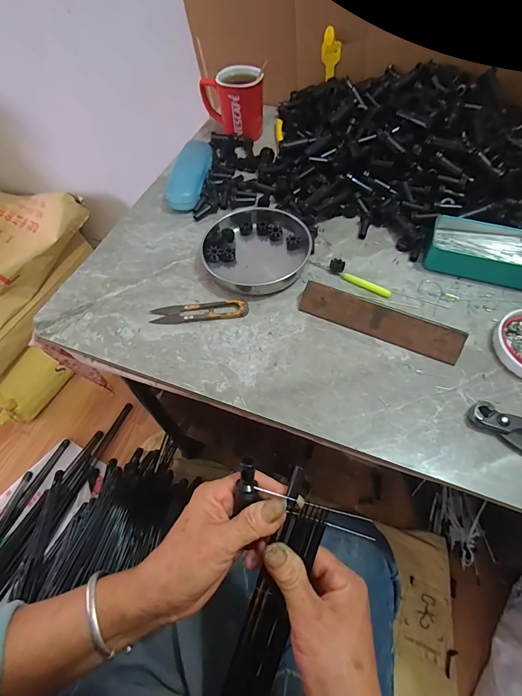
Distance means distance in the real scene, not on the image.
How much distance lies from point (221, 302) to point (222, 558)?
279 mm

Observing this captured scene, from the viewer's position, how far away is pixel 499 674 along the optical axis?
786 mm

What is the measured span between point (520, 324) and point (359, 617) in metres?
0.35

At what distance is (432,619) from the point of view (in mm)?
915

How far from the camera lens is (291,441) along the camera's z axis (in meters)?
1.09

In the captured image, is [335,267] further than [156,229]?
No

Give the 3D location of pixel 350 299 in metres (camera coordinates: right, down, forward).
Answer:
(0.104, -0.056, 0.408)

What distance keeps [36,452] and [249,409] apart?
1.15 meters

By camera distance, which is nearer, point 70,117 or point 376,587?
point 376,587

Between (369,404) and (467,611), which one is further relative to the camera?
(467,611)

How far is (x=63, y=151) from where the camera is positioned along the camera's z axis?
1.62 meters

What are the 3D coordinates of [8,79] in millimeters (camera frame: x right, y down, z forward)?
(-950, -1012, 1334)

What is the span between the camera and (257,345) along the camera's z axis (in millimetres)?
410

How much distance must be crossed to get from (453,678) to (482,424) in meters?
0.93

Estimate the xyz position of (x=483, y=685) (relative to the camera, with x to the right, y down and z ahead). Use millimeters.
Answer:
(514, 779, 819)

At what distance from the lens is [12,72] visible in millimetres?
1332

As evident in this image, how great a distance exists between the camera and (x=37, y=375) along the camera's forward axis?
1167mm

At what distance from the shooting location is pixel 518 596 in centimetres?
82.5

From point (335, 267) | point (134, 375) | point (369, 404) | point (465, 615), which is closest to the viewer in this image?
point (369, 404)

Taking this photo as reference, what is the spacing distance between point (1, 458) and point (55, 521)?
1.109ft

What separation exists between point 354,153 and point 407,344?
0.32 metres

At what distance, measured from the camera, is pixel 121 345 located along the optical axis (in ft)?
1.37

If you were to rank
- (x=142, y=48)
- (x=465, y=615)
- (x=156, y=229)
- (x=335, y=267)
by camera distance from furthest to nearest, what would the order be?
(x=142, y=48) > (x=465, y=615) > (x=156, y=229) > (x=335, y=267)
